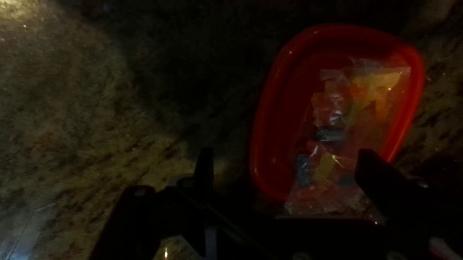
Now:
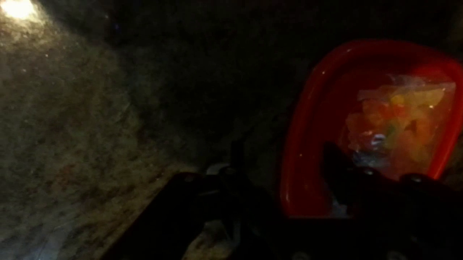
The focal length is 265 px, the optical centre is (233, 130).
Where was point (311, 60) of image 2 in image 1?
[280, 42]
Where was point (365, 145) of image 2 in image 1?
[327, 121]
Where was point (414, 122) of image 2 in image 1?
[373, 102]
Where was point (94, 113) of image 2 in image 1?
[72, 84]
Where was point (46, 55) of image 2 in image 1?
[24, 25]
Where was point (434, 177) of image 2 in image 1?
[389, 154]
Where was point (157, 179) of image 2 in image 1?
[133, 148]
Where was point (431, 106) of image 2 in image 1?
[389, 88]
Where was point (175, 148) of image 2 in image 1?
[151, 120]
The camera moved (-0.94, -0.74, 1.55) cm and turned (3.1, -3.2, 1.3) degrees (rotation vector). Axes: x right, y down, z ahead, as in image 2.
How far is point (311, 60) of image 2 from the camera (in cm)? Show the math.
Match in image 1: (280, 42)
Lens distortion: small
Corrected for the turn = (280, 42) rotated by (-3.1, 3.2, -1.3) degrees = (293, 56)
Disparity in x = 293 - 311 = -18 px
Pixels from centre = 293 - 233 = 60 px
Depth = (focal length * move right - pixels from centre * move ahead) / disparity = (265 * (-0.94) - 60 * 1.55) / (-18) = (-249.1 - 93) / (-18) = -342.1 / (-18) = 19.0 cm
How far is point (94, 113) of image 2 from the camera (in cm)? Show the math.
Match in image 1: (72, 84)
Lens distortion: small
Corrected for the turn = (72, 84) rotated by (-3.1, 3.2, -1.3) degrees = (92, 103)
Disparity in y = 103 - 113 = -10 px
Pixels from centre = 103 - 130 = -27 px
Depth = (focal length * move down - pixels from centre * move ahead) / disparity = (265 * (-0.74) - (-27) * 1.55) / (-10) = (-196.1 - (-41.85)) / (-10) = -154.25 / (-10) = 15.4 cm
